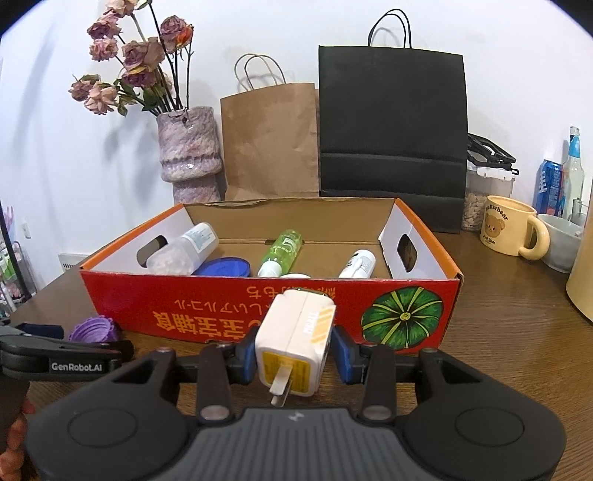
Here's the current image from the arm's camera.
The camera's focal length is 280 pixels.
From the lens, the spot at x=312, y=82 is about 18.6 inches away.
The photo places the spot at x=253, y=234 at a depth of 16.5 inches.
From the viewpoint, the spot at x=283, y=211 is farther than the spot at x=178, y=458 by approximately 14.0 inches.
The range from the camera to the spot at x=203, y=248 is 12.5 inches.
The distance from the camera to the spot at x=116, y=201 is 28.1 inches.
